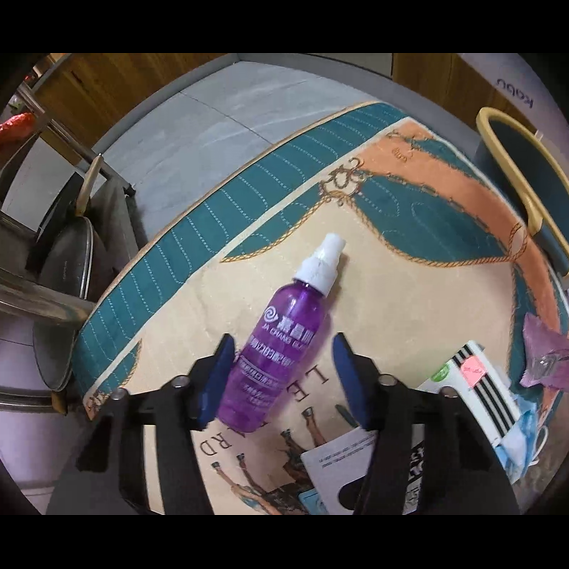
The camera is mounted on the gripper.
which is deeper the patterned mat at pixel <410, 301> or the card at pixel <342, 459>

the patterned mat

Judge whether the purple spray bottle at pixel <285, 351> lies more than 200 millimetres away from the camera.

no

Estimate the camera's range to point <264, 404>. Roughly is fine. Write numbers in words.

one hundred three millimetres

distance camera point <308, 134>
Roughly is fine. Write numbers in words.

one hundred seventy-one millimetres

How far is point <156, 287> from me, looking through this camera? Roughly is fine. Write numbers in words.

one hundred fifty-eight millimetres

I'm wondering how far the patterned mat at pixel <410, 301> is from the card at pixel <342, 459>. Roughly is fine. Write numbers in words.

one hundred three millimetres

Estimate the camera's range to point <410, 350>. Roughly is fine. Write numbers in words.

one hundred sixteen millimetres

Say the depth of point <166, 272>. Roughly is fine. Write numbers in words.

one hundred sixty millimetres

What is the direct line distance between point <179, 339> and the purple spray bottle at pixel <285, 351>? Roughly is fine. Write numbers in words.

eighty-eight millimetres

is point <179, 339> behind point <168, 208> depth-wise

no

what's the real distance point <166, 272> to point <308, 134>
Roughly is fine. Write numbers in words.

one hundred seventy-seven millimetres

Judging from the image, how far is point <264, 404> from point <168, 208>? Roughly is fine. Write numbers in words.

five hundred fifty-two millimetres

